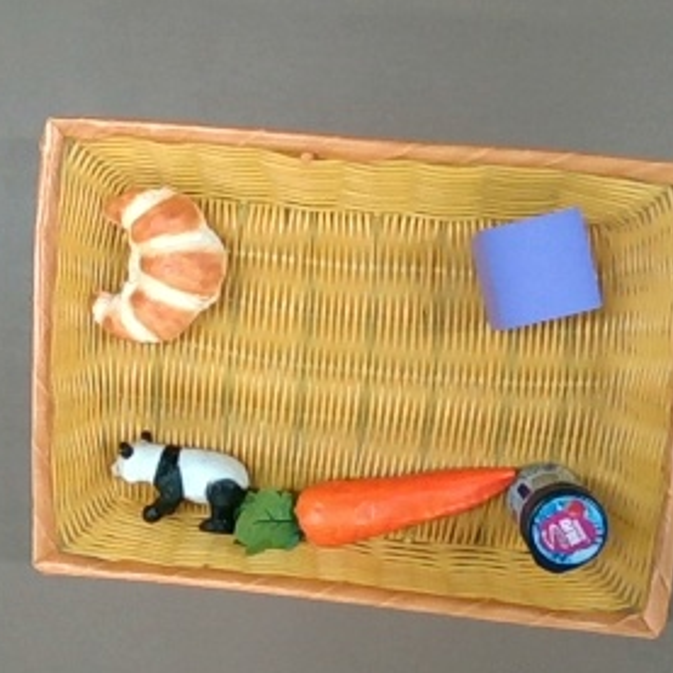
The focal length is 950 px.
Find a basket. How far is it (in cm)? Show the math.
Position in the image: (343, 358)
Edges: (342, 598), (377, 142)
Apparent size = √((377 − 342)² + (598 − 142)²) = 457 px
Actual size ≈ 27.7 cm
Distance = focal length × actual size ÷ apparent size = 950 × 27.7 ÷ 457 = 57.6 cm
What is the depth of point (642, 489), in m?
0.575
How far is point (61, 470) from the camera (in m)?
0.607
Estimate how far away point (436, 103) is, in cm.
61.2
